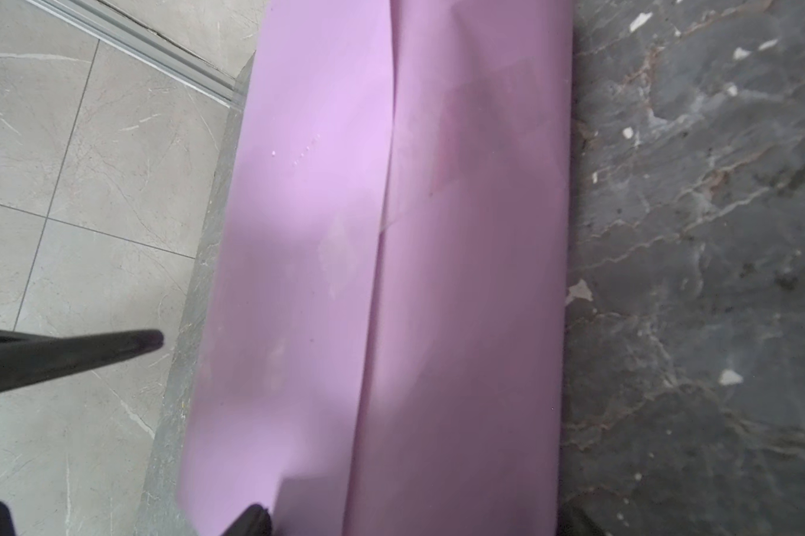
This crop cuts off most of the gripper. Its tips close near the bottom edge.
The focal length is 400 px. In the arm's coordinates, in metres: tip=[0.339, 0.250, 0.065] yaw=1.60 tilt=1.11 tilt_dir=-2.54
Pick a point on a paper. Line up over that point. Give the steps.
Paper: at (376, 408)
Spot straight below the gripper: (413, 524)
Offset right in the picture ≈ 0.014 m, after correcting for the viewing angle (in raw pixels, the point is left of the landing spot)
Offset up in the picture ≈ 0.022 m
Picture right, in the arm's axes = (cos(yaw), sin(yaw)) = (cos(1.60), sin(1.60)) = (-0.029, 1.000)
Picture up, in the arm's axes = (-sin(yaw), cos(yaw)) = (-1.000, -0.029)
Move = offset right × picture right + offset up × picture up = 0.014 × (-0.029, 1.000) + 0.022 × (-1.000, -0.029) = (-0.022, 0.013) m
Goal = tip + move = (0.339, 0.250) + (-0.022, 0.013) = (0.317, 0.263) m
Distance to move = √((-0.022)² + 0.013²) = 0.026 m
Lined up before the move (within 0.02 m)? 0.026 ≥ 0.02, so no
